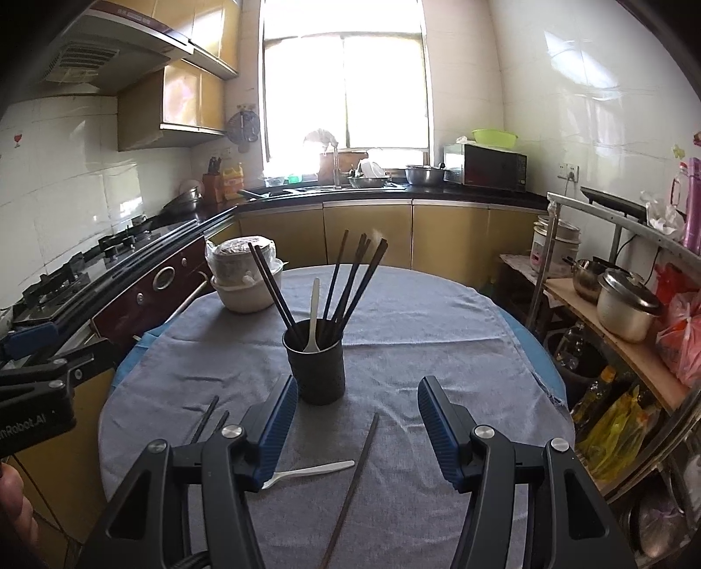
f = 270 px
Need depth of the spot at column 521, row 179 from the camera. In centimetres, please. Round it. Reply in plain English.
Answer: The distance from the camera to the spot at column 521, row 179 comes out to 126 cm.
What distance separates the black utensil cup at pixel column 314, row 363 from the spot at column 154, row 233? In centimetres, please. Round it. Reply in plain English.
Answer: The distance of the black utensil cup at pixel column 314, row 363 from the spot at column 154, row 233 is about 93 cm.
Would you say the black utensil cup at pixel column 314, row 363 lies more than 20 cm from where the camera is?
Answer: yes
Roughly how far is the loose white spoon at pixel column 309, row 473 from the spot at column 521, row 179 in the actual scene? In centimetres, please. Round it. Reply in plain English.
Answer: The estimated distance from the spot at column 521, row 179 to the loose white spoon at pixel column 309, row 473 is 175 cm.
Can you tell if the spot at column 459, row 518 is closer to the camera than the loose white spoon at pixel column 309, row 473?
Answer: yes
